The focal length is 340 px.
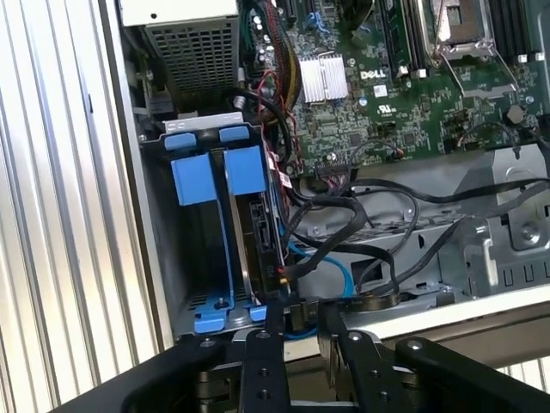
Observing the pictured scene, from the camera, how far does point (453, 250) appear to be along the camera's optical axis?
0.248 meters

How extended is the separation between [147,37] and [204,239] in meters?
0.189

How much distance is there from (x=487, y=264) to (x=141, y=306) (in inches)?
11.84

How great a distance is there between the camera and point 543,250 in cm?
27.9

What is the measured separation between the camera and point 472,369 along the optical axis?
89 mm

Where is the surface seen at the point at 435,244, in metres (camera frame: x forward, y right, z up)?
(0.253, 0.120, -0.025)

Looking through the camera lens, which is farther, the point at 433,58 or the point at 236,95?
the point at 433,58

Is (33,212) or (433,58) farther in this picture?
(433,58)

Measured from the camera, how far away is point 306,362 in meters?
0.185

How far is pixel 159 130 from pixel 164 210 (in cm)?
5.1

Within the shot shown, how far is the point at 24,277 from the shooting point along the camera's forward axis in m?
0.324

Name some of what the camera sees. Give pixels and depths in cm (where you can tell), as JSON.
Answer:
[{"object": "disk", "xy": [259, 237], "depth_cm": 20.0}, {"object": "blue wire", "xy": [346, 274]}]

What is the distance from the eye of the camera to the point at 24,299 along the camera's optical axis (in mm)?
323

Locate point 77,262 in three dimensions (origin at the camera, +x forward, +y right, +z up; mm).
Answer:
(331, -193, -51)

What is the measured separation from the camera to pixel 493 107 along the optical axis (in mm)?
362

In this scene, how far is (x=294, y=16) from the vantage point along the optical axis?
327 mm

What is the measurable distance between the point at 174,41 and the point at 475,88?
1.045 feet

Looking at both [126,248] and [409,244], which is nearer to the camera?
[409,244]
